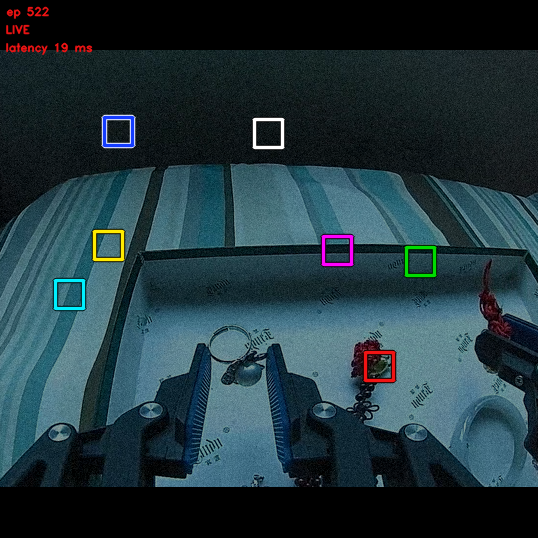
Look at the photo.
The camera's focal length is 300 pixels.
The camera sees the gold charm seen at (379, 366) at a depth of 16.4 cm.
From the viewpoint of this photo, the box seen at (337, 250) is 19.2 cm away.
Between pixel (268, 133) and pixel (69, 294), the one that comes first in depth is pixel (69, 294).
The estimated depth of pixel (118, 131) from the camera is 49.1 cm.
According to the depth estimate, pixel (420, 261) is 20.1 cm from the camera.
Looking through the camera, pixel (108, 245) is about 25.7 cm away.
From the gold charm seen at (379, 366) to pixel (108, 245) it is 25.0 cm.
